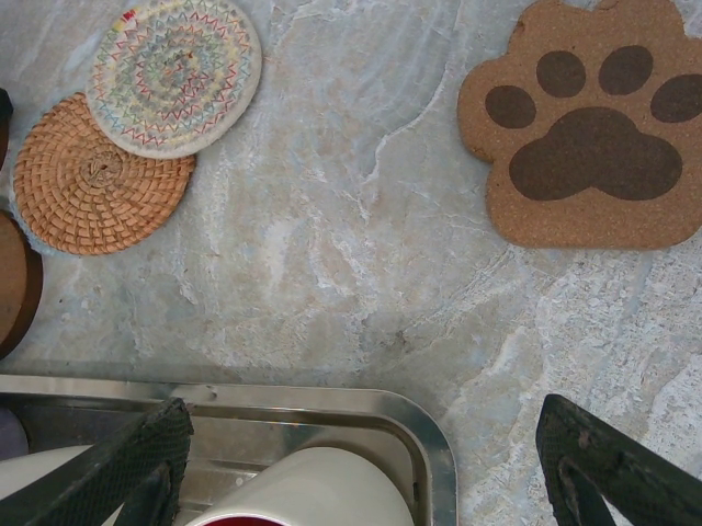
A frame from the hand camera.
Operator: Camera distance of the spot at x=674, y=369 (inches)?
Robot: 6.9
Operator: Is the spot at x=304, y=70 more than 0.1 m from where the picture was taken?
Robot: yes
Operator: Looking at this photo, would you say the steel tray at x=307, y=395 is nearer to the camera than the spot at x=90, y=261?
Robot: yes
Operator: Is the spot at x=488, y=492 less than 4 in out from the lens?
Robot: no
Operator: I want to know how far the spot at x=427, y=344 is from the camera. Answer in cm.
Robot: 20.4
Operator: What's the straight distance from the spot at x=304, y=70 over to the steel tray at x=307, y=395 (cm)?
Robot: 17.5
